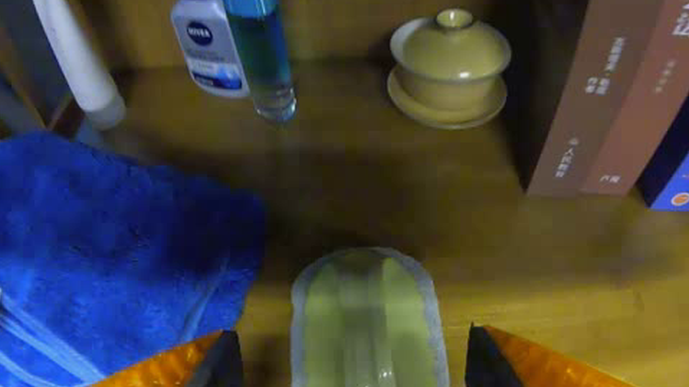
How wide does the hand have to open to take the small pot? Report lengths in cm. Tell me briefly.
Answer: Roughly 7 cm.
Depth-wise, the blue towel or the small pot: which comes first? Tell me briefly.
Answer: The blue towel is the nearer one.
